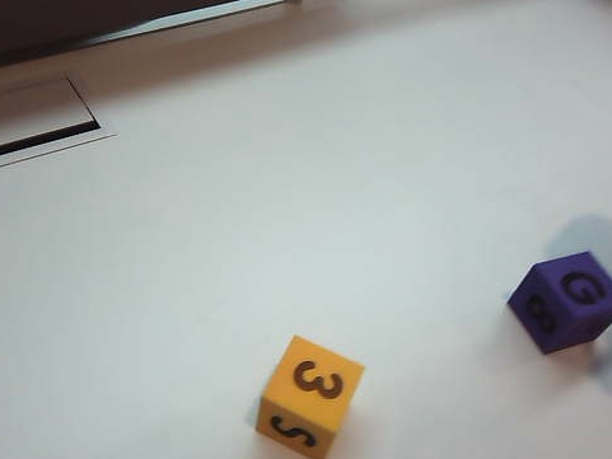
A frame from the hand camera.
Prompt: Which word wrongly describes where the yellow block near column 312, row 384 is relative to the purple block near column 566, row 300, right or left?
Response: right

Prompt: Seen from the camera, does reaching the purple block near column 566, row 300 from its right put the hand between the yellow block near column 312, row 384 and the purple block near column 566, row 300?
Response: no

